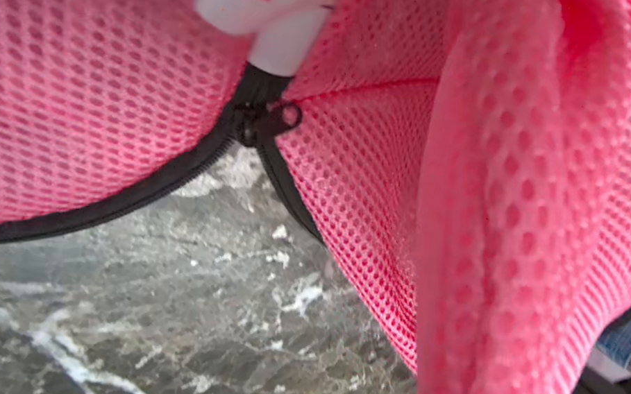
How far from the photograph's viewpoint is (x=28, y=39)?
0.13m

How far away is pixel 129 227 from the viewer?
0.22m

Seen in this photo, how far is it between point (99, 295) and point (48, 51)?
0.409 feet

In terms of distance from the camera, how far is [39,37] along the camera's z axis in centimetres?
13.2

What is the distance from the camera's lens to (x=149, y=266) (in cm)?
23.6

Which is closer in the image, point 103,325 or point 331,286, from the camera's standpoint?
point 103,325

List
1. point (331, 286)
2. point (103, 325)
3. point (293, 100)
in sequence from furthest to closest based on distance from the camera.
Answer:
1. point (331, 286)
2. point (103, 325)
3. point (293, 100)

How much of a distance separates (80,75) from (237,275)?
0.455 ft

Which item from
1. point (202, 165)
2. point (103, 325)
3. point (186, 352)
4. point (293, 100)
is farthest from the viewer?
point (186, 352)

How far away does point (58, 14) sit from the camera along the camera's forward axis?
5.10 inches

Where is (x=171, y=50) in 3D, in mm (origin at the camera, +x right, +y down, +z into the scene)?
(-37, -37, 143)

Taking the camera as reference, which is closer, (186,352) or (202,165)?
(202,165)

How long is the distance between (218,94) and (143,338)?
0.15 m

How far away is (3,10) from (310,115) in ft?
0.23

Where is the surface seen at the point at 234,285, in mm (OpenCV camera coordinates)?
(-39, 45, 262)

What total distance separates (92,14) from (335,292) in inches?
8.14

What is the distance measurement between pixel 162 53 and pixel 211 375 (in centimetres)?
19.3

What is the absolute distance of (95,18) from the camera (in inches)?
5.19

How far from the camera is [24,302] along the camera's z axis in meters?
0.22

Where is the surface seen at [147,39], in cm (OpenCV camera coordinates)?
(-4.1, -3.8, 13.9)

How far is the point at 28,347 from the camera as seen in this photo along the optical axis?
0.23m

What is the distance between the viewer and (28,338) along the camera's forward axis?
0.741 feet
